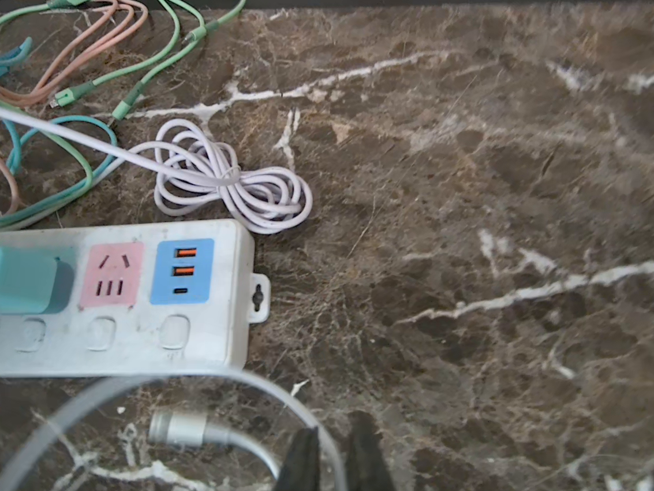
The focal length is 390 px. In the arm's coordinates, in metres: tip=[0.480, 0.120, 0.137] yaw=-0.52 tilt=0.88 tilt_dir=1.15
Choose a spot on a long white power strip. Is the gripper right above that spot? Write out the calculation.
Long white power strip: at (20, 335)
Going straight down, the gripper lands at: (362, 424)
Offset right in the image ~ -0.185 m
Offset up in the image ~ 0.039 m
Image right, in the arm's axes = (cos(yaw), sin(yaw)) = (cos(-0.52), sin(-0.52)) = (0.868, -0.497)
Image up, in the arm's axes = (-sin(yaw), cos(yaw)) = (0.497, 0.868)
Move = offset right * image right + offset up * image up = -0.185 * (0.868, -0.497) + 0.039 * (0.497, 0.868) = (-0.141, 0.126) m
Goal = tip + move = (0.480, 0.120) + (-0.141, 0.126) = (0.339, 0.246) m
Length of the move = sqrt((-0.141)**2 + 0.126**2) = 0.189 m
Lined up (within 0.02 m)? 0.189 >= 0.02, so no
